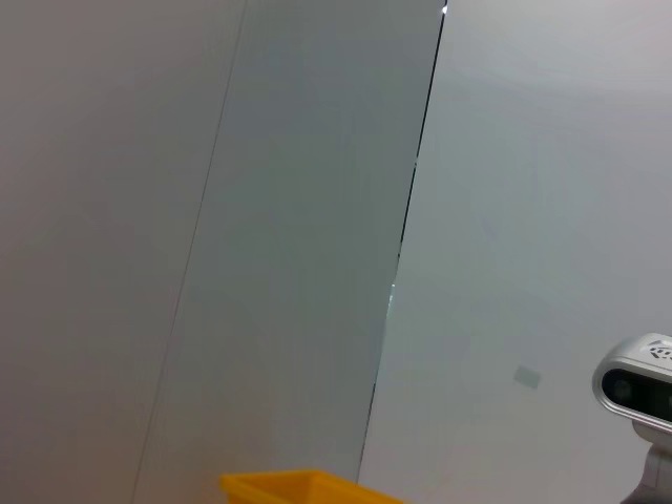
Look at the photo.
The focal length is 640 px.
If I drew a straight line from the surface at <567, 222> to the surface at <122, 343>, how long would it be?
57.5 cm.

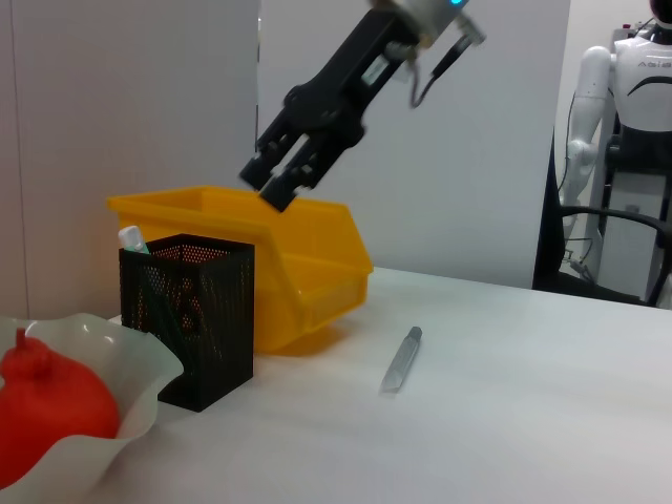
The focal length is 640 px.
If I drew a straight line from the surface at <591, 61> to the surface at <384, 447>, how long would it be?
202.0 cm.

